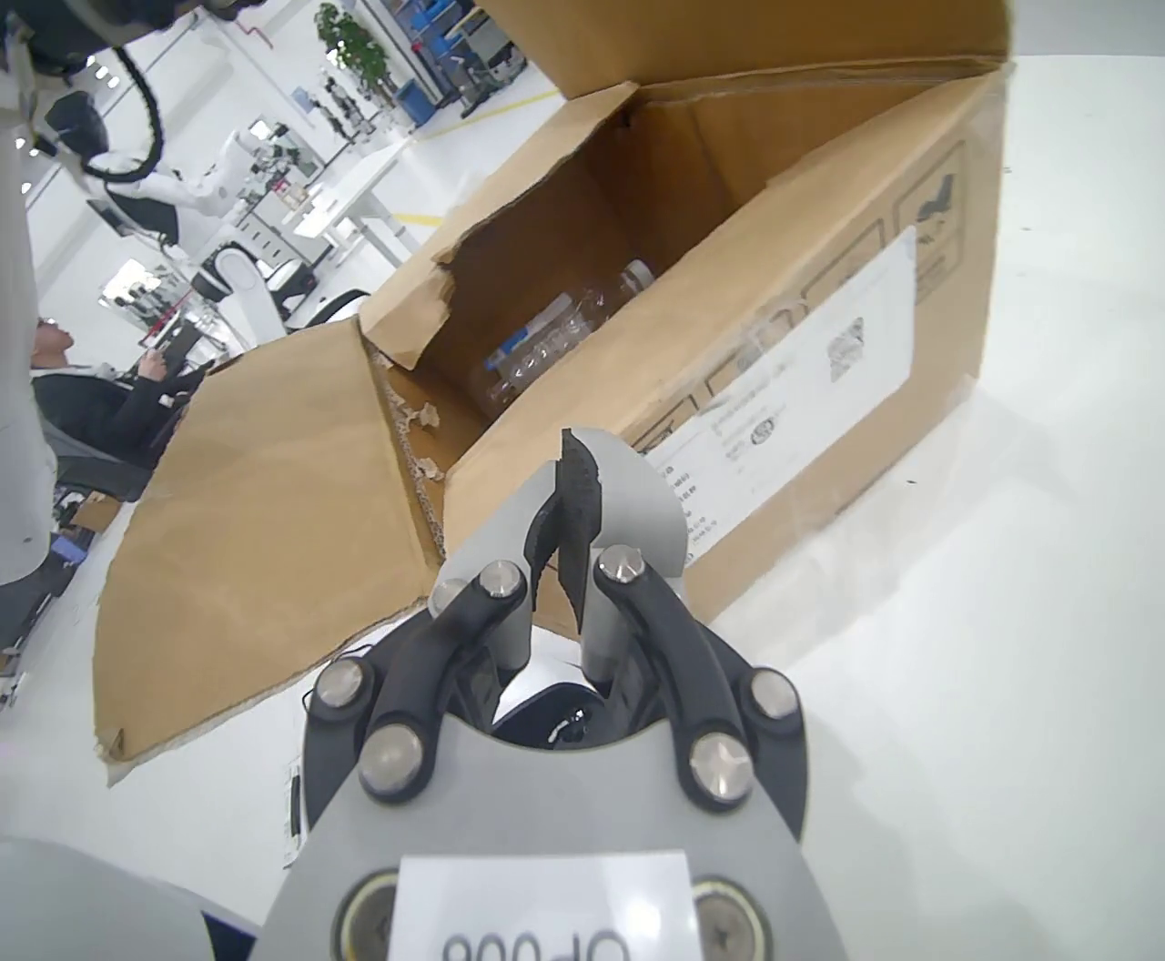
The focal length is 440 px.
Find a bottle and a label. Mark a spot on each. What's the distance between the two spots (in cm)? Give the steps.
Bottle: at (568, 318), depth: about 35.4 cm
Label: at (604, 905), depth: about 4.5 cm
Difference across the image: about 16.5 cm
Depth difference = 35.4 - 4.5 = 30.9 cm
Distance = sqrt(difference across the image^2 + depth difference^2) = sqrt(16.5^2 + 30.9^2) = 35.0 cm
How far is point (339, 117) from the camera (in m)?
5.675
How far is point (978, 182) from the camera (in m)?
0.144
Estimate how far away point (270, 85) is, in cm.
555.6
